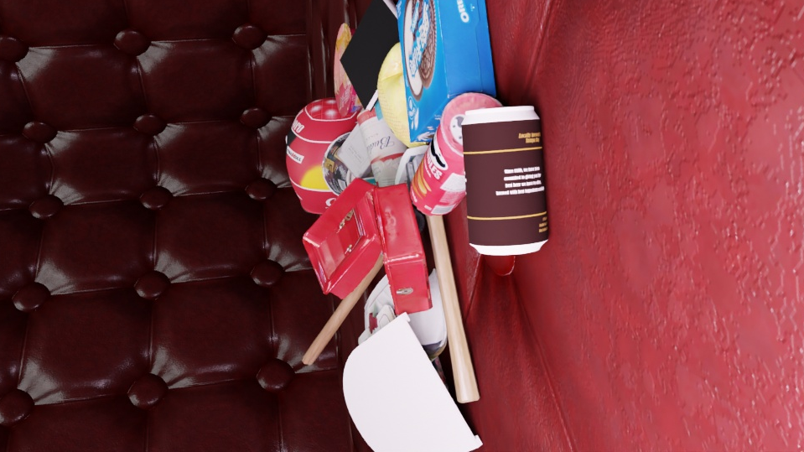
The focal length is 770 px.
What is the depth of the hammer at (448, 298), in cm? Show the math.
Edges: (431, 215), (469, 403)
Physical size across the view ≈ 25.4 cm
Size in the image = sqrt((469 - 431)^2 + (403 - 215)^2) = 192 px
Depth = focal length * physical size / size in the image = 770 * 25.4 / 192 = 101.9 cm
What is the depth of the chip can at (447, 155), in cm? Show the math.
Edges: (481, 92), (426, 215)
Physical size across the view ≈ 15.3 cm
Size in the image = sqrt((481 - 426)^2 + (215 - 92)^2) = 135 px
Depth = focal length * physical size / size in the image = 770 * 15.3 / 135 = 87.3 cm
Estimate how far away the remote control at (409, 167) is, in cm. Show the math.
Edges: (419, 146), (398, 184)
Physical size across the view ≈ 6.4 cm
Size in the image = sqrt((419 - 398)^2 + (184 - 146)^2) = 43 px
Depth = focal length * physical size / size in the image = 770 * 6.4 / 43 = 114.6 cm
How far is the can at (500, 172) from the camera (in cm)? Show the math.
Edges: (500, 107), (509, 255)
Physical size across the view ≈ 13.5 cm
Size in the image = sqrt((509 - 500)^2 + (255 - 107)^2) = 148 px
Depth = focal length * physical size / size in the image = 770 * 13.5 / 148 = 70.2 cm
